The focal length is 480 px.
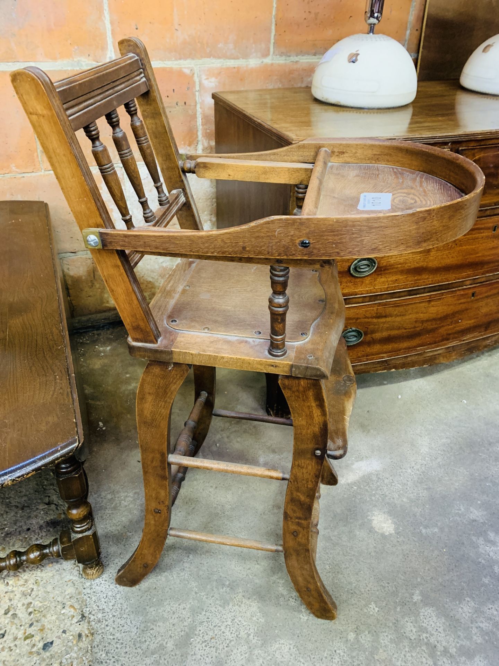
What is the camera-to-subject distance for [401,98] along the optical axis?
1.64m

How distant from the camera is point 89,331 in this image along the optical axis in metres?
2.34

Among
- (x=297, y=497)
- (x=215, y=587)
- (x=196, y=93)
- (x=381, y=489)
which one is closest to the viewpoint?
(x=297, y=497)

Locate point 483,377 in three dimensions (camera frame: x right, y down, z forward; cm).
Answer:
(103, 19, 213)

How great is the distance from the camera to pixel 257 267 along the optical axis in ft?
4.19

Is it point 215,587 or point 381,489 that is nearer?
point 215,587

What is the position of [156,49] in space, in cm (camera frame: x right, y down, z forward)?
(-35, -108, 184)

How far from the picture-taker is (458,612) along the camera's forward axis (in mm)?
1282

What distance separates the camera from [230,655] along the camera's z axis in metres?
1.18

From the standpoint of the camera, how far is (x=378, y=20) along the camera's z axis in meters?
1.60

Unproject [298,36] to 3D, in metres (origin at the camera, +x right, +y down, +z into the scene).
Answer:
(0.20, -1.21, 1.97)

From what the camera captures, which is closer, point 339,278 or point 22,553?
point 22,553

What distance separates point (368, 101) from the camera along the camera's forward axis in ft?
5.33

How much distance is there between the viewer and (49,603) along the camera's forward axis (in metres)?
1.28

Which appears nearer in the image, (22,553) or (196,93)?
(22,553)

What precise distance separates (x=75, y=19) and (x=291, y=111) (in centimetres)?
85

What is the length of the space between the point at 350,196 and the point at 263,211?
0.61m

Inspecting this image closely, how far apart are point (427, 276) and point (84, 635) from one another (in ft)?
4.86

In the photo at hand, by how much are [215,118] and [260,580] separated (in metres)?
1.69

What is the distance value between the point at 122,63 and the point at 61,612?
1323mm

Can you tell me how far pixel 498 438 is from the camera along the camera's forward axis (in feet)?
5.97

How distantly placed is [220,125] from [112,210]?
586 millimetres

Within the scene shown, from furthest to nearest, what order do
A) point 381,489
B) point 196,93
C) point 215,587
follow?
point 196,93
point 381,489
point 215,587
